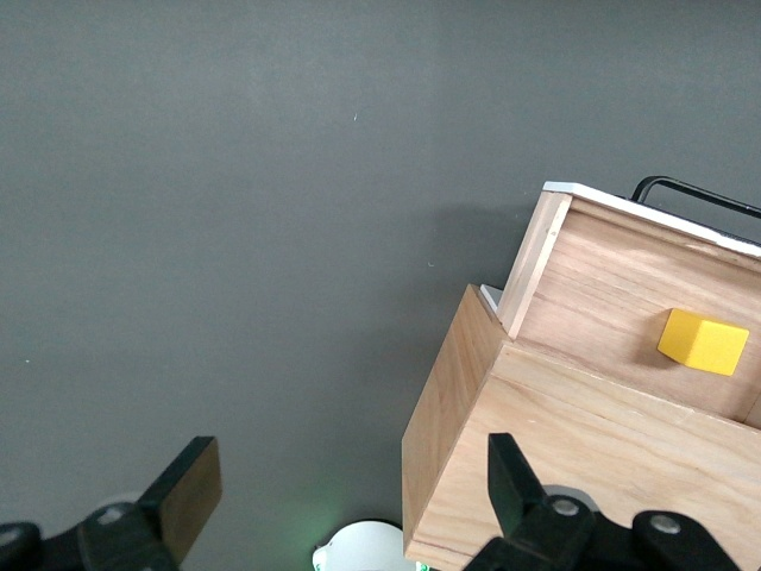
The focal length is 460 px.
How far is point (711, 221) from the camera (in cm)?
57.6
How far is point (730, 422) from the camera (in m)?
0.415
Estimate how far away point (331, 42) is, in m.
0.533
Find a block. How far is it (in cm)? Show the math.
Pixel: (705, 343)
Edge pixels: (694, 367), (709, 319)
Size in pixels = sqrt((709 - 694)^2 + (367 - 319)^2) = 50 px
Actual size ≈ 5.1 cm
Distance = focal length * actual size / size in pixels = 460 * 5.1 / 50 = 46.9 cm
